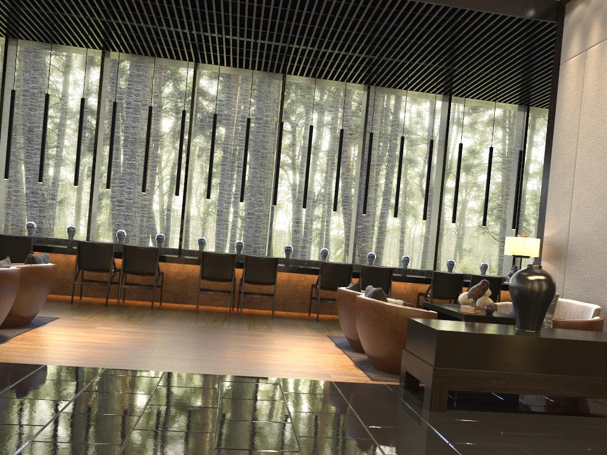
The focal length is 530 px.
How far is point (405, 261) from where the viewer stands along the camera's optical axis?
956 cm

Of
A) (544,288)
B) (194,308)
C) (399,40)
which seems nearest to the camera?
(544,288)

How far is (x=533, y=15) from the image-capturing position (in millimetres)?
6443

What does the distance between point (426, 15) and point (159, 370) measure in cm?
525

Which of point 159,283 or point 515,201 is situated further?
point 515,201

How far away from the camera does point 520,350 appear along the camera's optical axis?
3.41m

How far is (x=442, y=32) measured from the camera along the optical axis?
23.4 ft

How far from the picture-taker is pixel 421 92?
9582mm

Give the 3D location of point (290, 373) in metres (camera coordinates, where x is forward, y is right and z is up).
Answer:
(4.01, -0.10, -1.12)

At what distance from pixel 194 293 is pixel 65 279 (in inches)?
71.9

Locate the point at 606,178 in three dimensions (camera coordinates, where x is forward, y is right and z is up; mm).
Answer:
(5301, 3006, 478)

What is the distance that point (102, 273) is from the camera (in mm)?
7637

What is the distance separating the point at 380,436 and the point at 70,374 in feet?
6.70

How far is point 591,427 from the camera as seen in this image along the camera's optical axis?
10.7 feet

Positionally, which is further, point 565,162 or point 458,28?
point 458,28

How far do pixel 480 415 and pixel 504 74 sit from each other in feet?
21.4

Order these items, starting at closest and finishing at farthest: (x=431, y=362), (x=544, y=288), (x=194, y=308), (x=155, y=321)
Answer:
(x=431, y=362)
(x=544, y=288)
(x=155, y=321)
(x=194, y=308)

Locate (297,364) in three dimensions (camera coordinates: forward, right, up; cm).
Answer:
(434, -5, -114)

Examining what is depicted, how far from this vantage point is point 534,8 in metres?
6.45

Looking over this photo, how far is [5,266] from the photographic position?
4.23 metres

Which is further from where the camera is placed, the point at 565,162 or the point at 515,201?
the point at 515,201

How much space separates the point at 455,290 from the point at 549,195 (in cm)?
195

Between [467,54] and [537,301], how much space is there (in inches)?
204
